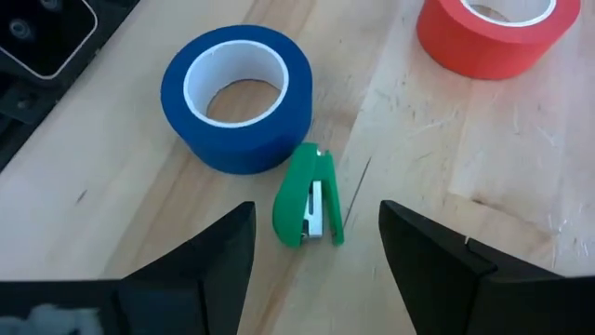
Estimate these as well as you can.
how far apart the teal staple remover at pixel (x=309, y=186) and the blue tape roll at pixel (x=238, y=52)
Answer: About 0.064 m.
